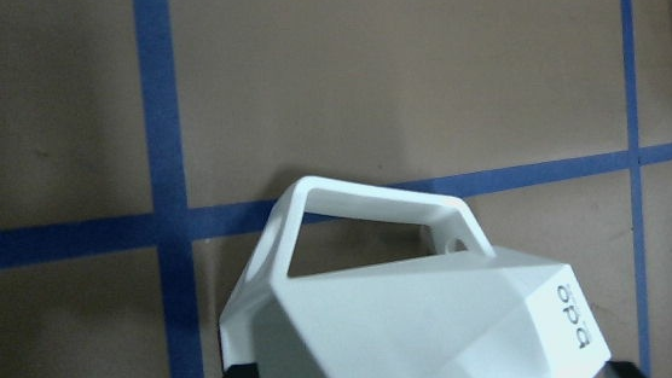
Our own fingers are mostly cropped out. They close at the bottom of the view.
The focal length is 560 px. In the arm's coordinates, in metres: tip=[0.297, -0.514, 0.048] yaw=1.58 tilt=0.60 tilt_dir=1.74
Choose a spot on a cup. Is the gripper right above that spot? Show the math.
Cup: pixel (410, 348)
Where the gripper would land: (433, 369)
Gap right in the image ≈ -0.019 m
Gap up in the image ≈ 0.013 m
Image right, in the arm's axes = (cos(yaw), sin(yaw)) = (cos(1.58), sin(1.58)) = (-0.009, 1.000)
Image up, in the arm's axes = (-sin(yaw), cos(yaw)) = (-1.000, -0.009)
Move = gap right × image right + gap up × image up = -0.019 × (-0.009, 1.000) + 0.013 × (-1.000, -0.009) = (-0.013, -0.019) m
Goal = tip + move = (0.297, -0.514) + (-0.013, -0.019) = (0.284, -0.533) m
Distance to move = √((-0.013)² + (-0.019)²) = 0.023 m
Lined up (within 0.02 m)? 0.023 ≥ 0.02, so no
